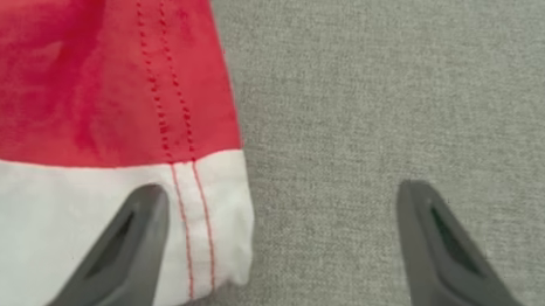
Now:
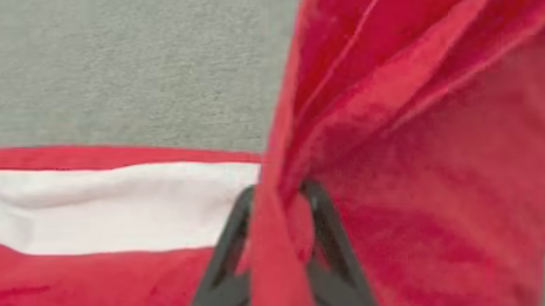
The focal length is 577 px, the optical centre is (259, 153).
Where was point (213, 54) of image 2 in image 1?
out of view
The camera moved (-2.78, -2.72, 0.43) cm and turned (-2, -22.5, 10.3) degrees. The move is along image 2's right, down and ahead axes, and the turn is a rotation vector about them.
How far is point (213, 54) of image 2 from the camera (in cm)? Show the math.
In image 1: out of view, so can't triangulate
Estimated depth ≈ 26.2 cm
